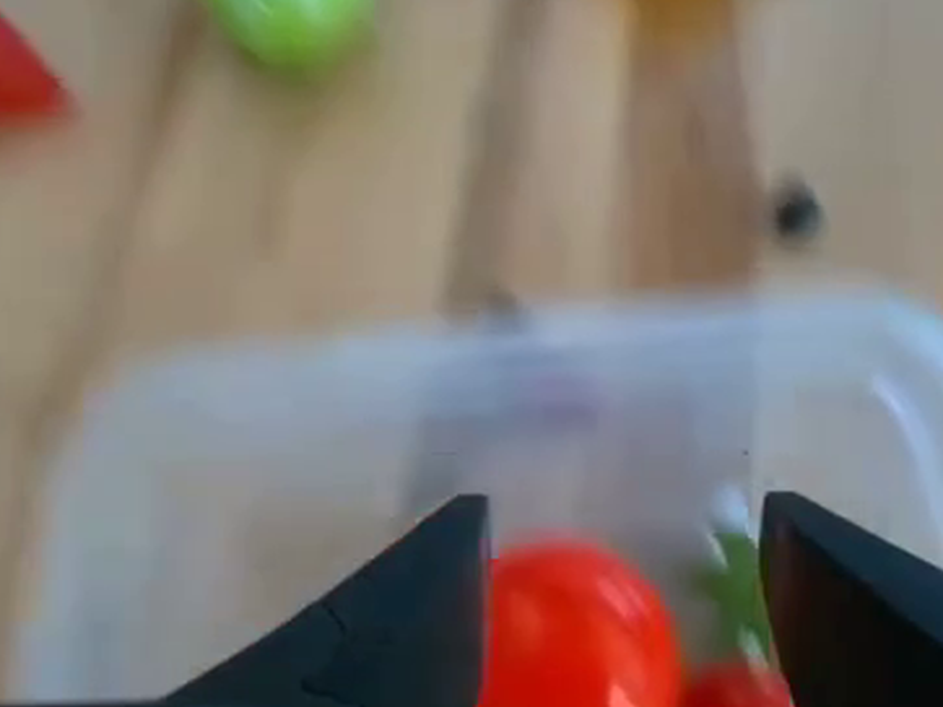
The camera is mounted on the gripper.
> How far must I push the gripper forward so the fingertips line up with the tub at (541, 435)?
Around 0.106m
> How far to the left or right of where the gripper is pointing is the tub at (541, 435)?
0.013m left
